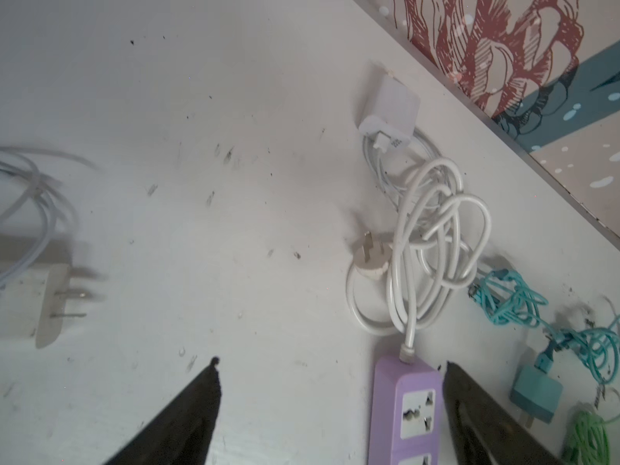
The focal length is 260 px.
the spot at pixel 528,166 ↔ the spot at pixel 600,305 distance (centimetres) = 24.1
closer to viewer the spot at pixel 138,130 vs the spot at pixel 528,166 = spot at pixel 138,130
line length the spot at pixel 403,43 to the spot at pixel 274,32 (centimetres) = 17.1
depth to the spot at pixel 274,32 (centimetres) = 24.6
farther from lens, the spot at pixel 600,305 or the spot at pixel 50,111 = spot at pixel 600,305
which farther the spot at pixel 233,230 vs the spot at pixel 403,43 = spot at pixel 403,43
